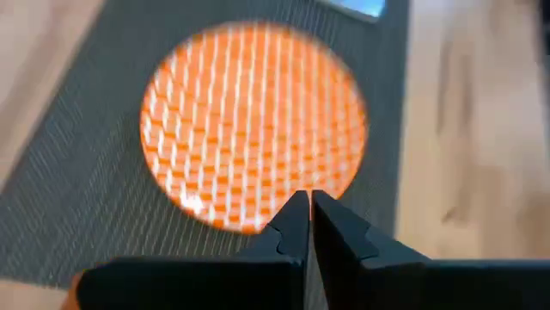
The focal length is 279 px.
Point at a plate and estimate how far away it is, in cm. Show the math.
Position in the image: (257, 121)
Opposite edges: (148, 167), (354, 79)
Apparent span = sqrt((354 - 148)^2 + (167 - 79)^2) = 224 px
True span: about 22.8 cm
Depth = focal length * true span / apparent span = 279 * 22.8 / 224 = 28.4 cm
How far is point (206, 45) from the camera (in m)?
0.295
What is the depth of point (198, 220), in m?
0.254
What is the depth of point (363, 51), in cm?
34.4
